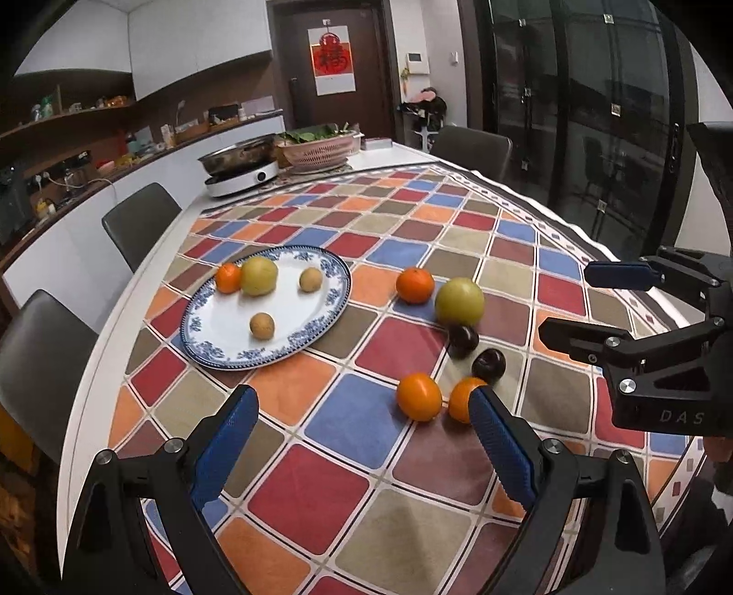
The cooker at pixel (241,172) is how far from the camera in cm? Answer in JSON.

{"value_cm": 70.9}

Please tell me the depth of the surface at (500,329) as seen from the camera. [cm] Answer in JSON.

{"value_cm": 25.5}

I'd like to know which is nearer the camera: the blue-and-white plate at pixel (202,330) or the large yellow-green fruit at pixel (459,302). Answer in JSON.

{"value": "large yellow-green fruit"}

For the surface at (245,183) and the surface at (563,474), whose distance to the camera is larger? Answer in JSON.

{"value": "surface at (245,183)"}

